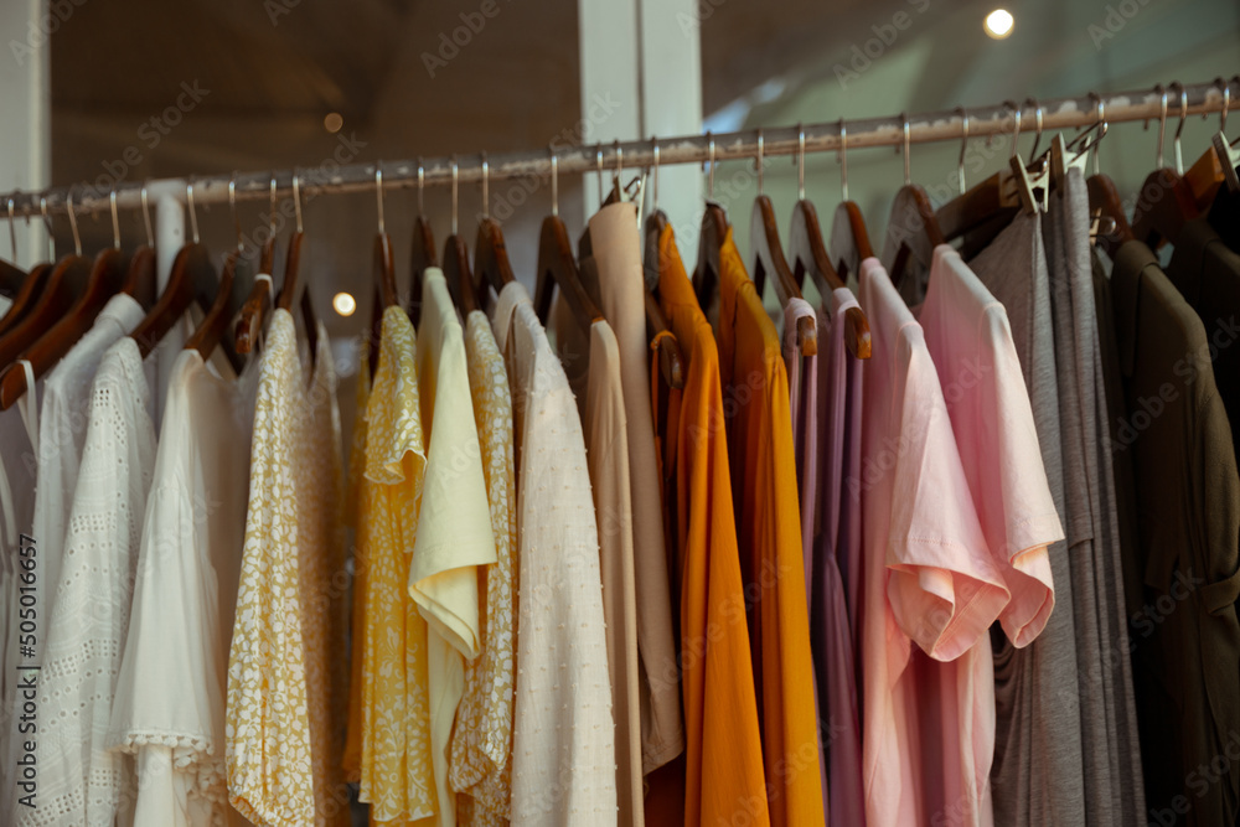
<question>How far into the scene is the brown garment located at 642,485, counting from the camera?</question>
<answer>Approximately 1.39 m.</answer>
<question>Estimate depth: the mauve purple garment located at 806,481.</question>
<answer>Approximately 1.39 m.</answer>
<question>Say the depth of the pink sleeve located at 1013,485.</question>
<answer>Approximately 1.28 m.</answer>
<question>Does the gap between the lens and the garment sleeve located at 935,527 exceed 3 m?</question>
<answer>Nope.</answer>
